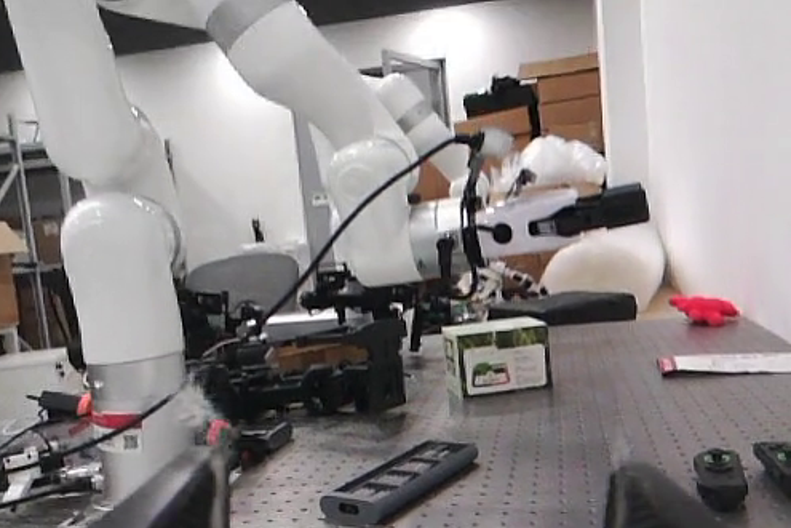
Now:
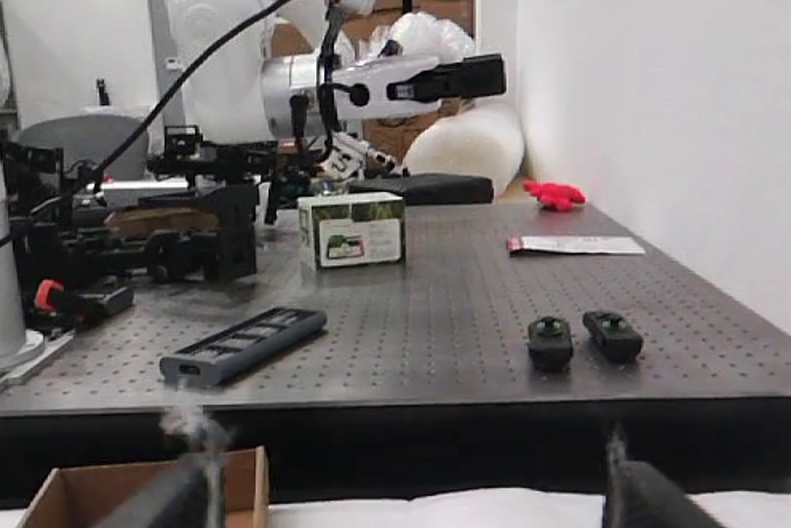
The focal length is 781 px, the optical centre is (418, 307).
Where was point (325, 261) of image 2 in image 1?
[471, 389]
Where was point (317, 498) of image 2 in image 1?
out of view
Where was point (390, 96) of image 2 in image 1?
[532, 233]
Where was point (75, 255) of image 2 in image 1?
[240, 392]
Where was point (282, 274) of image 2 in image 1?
[430, 403]
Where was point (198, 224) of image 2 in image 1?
[350, 357]
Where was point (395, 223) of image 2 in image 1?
[539, 348]
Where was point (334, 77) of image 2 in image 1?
[477, 218]
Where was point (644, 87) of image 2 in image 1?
out of view
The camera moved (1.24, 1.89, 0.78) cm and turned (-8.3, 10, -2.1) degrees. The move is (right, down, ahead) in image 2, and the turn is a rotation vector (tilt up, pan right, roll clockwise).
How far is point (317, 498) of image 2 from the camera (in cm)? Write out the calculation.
Same point in image 1: out of view, so can't triangulate
Estimated depth ≈ 62.3 cm
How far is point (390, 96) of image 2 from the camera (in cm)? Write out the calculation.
Same point in image 1: (532, 233)
Lens distortion: small
Without the rotation = (532, 233) rotated by (8.3, -10, 2.1) degrees = (401, 119)
Disparity in y = 119 − 96 = 23 px
Pixels from centre = 119 − 307 = -188 px
Depth = (focal length × move down − pixels from centre × move ahead) ÷ disparity = (781 × 1.89 − (-188) × 0.78) ÷ 23 = (1476.09 − (-146.64)) ÷ 23 = 1622.73 ÷ 23 = 70.6 cm
